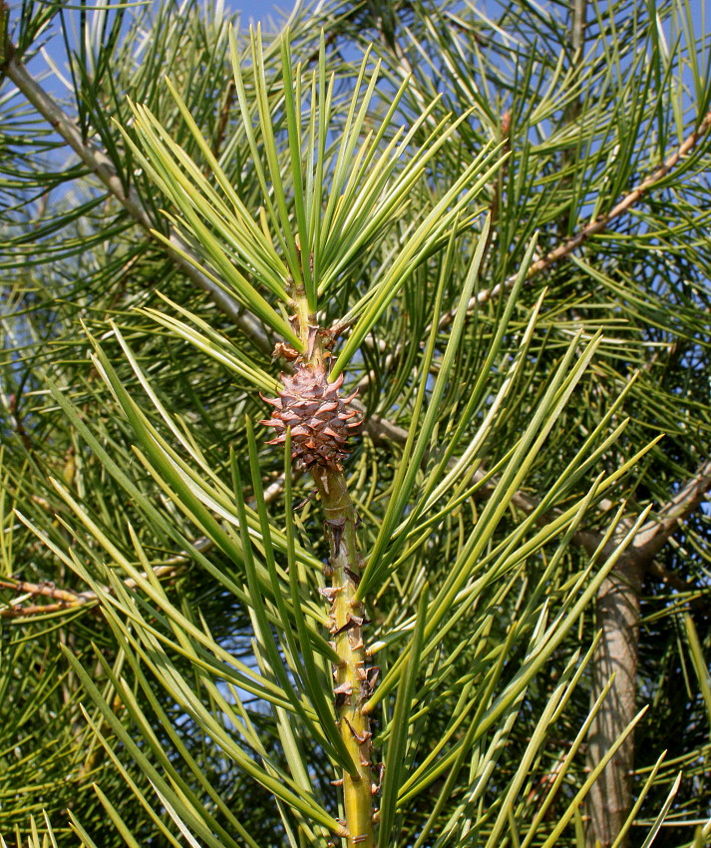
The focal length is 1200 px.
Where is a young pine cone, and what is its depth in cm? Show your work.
Location: (313, 417)
Edges: (296, 366), (333, 468)
Span in pixels = √((333 − 296)² + (468 − 366)²) = 109 px
Physical span ≈ 2.8 cm
Depth = focal length × physical span ÷ span in pixels = 1200 × 2.8 ÷ 109 = 30.8 cm
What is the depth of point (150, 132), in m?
0.325
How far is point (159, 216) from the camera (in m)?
0.461
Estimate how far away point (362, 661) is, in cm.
30.5
